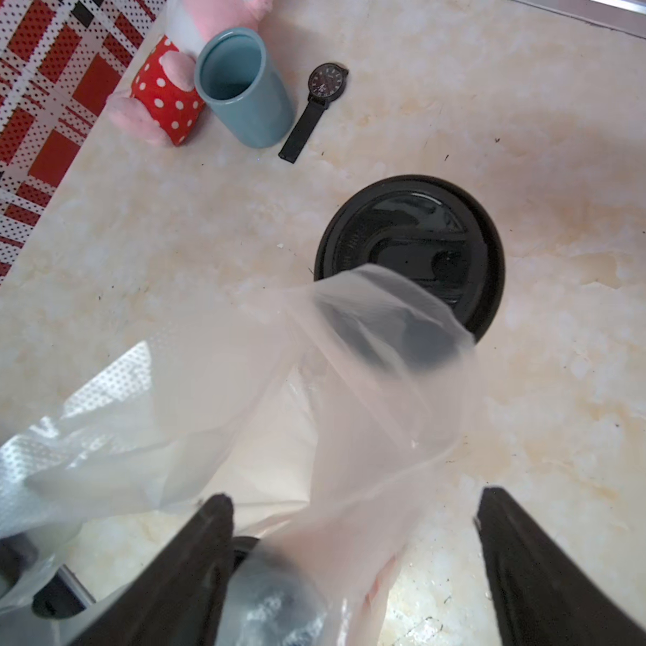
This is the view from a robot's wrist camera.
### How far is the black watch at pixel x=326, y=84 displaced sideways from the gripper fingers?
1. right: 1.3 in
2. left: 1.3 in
2.

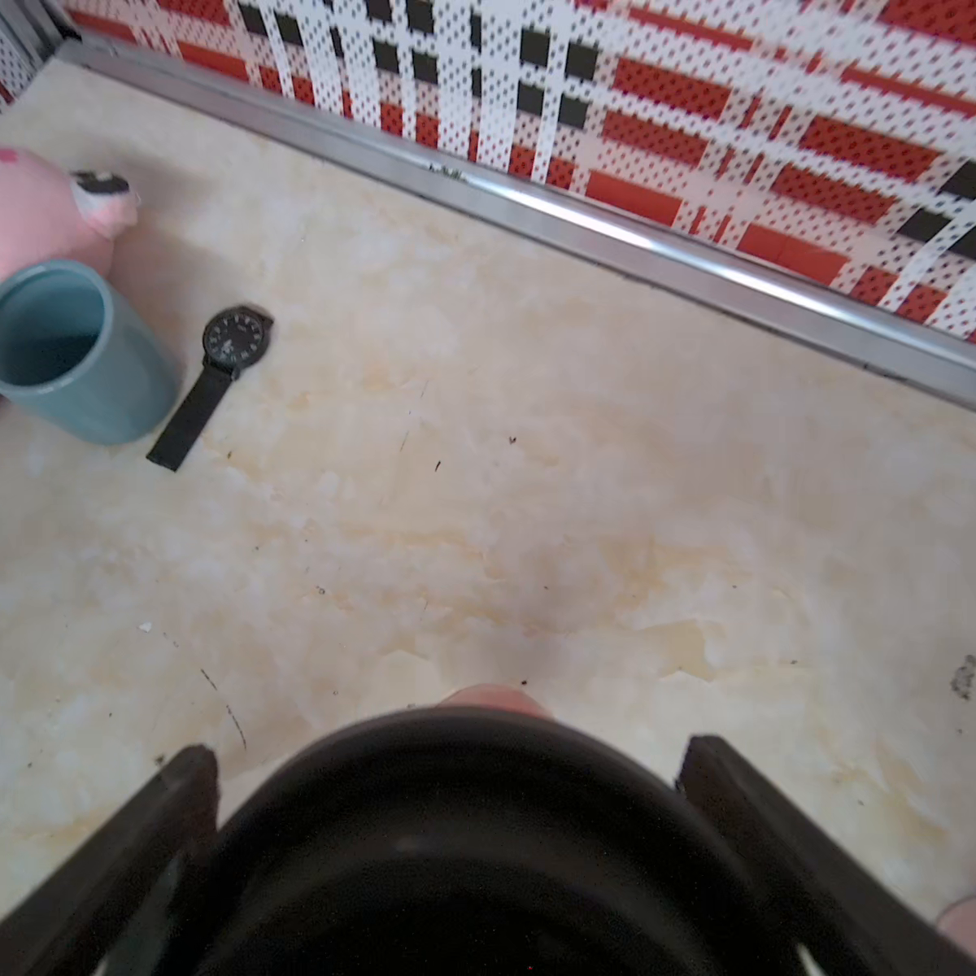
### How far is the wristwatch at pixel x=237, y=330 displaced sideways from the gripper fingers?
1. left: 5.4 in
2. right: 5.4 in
1.

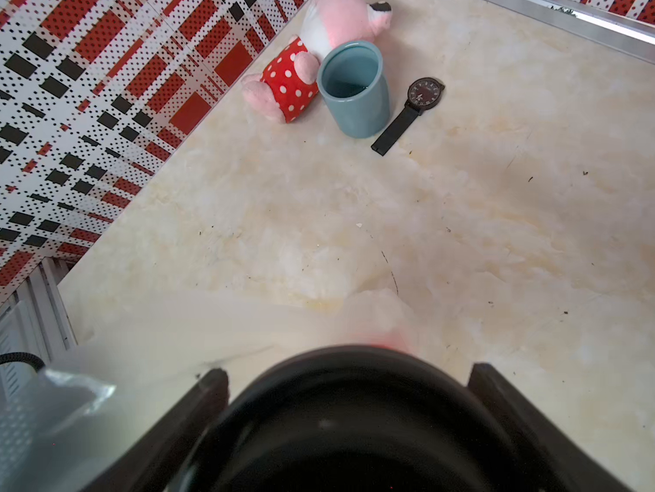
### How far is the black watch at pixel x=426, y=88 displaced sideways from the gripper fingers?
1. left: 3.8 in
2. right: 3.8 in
2.

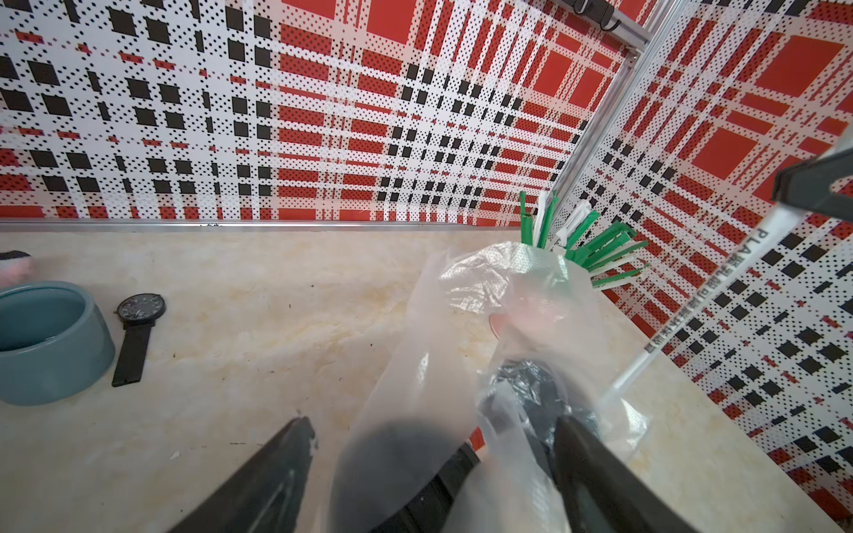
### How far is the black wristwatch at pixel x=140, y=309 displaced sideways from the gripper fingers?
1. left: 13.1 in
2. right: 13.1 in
1.

